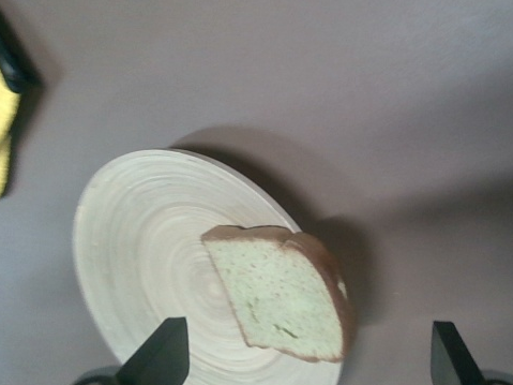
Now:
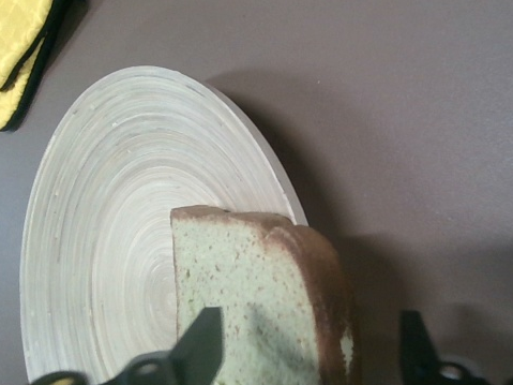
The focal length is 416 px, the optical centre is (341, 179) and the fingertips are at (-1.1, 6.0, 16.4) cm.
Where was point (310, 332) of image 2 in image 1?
[323, 286]
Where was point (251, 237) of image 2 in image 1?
[272, 247]
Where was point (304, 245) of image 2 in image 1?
[306, 245]
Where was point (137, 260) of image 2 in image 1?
[177, 270]
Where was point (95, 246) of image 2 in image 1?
[139, 270]
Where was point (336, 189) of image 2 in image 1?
[304, 195]
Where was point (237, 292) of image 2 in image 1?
[271, 276]
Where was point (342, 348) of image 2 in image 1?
[339, 288]
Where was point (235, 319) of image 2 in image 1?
[274, 289]
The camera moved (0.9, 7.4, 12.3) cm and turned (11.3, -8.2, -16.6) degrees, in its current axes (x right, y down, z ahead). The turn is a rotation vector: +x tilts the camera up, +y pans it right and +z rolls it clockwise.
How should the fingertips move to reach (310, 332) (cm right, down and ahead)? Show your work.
Match in image 1: (323, 286)
Lens distortion: small
With the camera's turn undone = (323, 286) rotated by (-11.3, 8.2, 16.6) degrees = (338, 376)
Parallax in y = 376 - 332 = 44 px
Pixels from centre = 376 - 179 = 197 px
Depth = (focal length * move down - pixels from centre * move ahead) / parallax = (416 * 7.4 - 197 * 12.3) / 44 = (3078.4 - 2423.1) / 44 = 655.3 / 44 = 14.9 cm
Right of the camera = (x - centre x) * depth / focal length = (310 - 341) * 14.9 / 416 = -1.1 cm
Down from the camera = (y - centre y) * depth / focal length = (332 - 179) * 14.9 / 416 = 5.5 cm
Offset = (right, down, depth) - fingertips = (-1.1, 5.5, 14.9) - (-1.1, 6.0, 16.4) = (0.0, -0.5, -1.5) cm
Between the fingers? yes
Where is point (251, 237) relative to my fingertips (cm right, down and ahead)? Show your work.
Match in image 1: (272, 247)
Lens distortion: small
With the camera's turn undone = (272, 247) rotated by (-11.3, 8.2, 16.6) degrees = (301, 317)
Parallax in y = 317 - 237 = 80 px
Pixels from centre = 317 - 179 = 138 px
Depth = (focal length * move down - pixels from centre * move ahead) / parallax = (416 * 7.4 - 138 * 12.3) / 80 = (3078.4 - 1697.4) / 80 = 1381 / 80 = 17.3 cm
Right of the camera = (x - centre x) * depth / focal length = (251 - 341) * 17.3 / 416 = -3.7 cm
Down from the camera = (y - centre y) * depth / focal length = (237 - 179) * 17.3 / 416 = 2.4 cm
Offset = (right, down, depth) - fingertips = (-3.7, 2.4, 17.3) - (-1.1, 6.0, 16.4) = (-2.6, -3.6, 0.9) cm
Between the fingers? no
